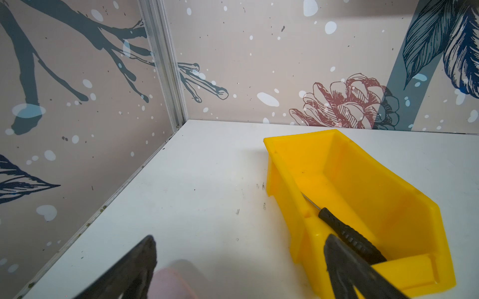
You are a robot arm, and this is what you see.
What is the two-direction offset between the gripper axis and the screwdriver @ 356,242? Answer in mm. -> Right 132mm, down 84mm.
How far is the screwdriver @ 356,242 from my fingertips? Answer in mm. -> 167mm.
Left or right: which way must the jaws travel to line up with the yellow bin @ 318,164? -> Right.
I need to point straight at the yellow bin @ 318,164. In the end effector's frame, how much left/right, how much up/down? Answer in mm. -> Right 136mm, down 63mm.
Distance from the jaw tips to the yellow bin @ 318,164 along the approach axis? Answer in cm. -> 17.3cm.
